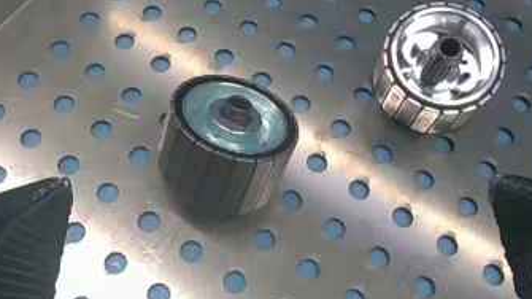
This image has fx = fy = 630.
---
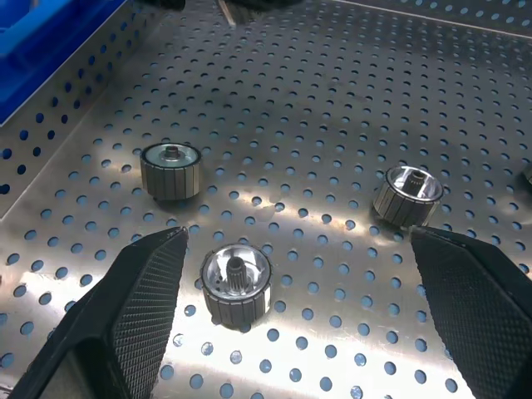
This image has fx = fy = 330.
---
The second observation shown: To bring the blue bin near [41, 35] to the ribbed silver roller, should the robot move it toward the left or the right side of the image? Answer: right
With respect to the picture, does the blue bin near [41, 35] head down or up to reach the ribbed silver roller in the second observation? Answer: down
